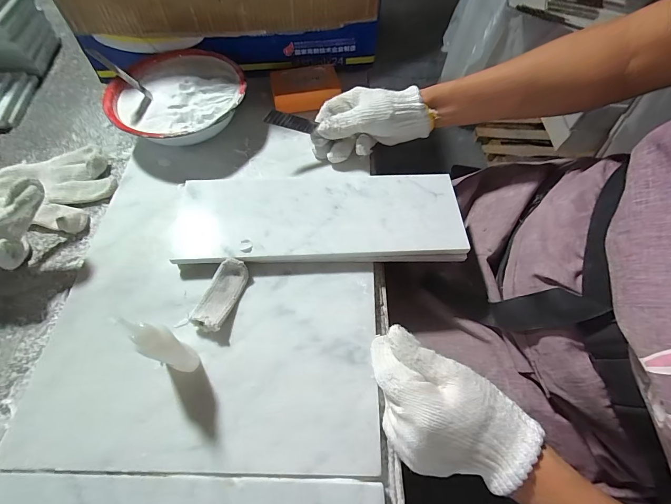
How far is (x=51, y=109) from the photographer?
1.553ft

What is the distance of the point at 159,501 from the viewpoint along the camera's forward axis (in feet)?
0.820

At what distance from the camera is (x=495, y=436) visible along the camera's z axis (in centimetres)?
22.9

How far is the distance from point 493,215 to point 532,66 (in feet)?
0.514

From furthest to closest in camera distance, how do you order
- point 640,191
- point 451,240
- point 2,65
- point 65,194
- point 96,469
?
point 2,65, point 65,194, point 451,240, point 96,469, point 640,191

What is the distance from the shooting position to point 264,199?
1.204 feet

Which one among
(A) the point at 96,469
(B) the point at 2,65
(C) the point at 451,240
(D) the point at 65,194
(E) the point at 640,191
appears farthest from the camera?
(B) the point at 2,65

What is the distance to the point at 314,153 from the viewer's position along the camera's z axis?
421mm

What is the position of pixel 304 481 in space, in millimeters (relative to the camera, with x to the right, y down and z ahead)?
(-24, 178, 258)

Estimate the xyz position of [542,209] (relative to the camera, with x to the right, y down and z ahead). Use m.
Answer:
(0.215, -0.045, 0.344)

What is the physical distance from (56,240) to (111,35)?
0.280 metres

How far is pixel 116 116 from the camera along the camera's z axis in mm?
402

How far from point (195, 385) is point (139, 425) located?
0.164 ft

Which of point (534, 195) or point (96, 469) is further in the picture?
point (534, 195)

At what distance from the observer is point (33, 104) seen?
47.6cm

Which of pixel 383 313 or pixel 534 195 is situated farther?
pixel 534 195

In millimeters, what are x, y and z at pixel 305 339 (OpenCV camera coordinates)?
(-28, 82, 310)

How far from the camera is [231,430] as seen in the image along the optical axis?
271 millimetres

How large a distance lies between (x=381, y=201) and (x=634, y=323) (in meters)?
0.237

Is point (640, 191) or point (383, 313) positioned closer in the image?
point (640, 191)

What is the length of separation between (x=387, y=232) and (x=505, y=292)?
0.142 metres

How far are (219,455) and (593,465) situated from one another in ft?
1.185

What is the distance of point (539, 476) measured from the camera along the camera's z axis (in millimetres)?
227
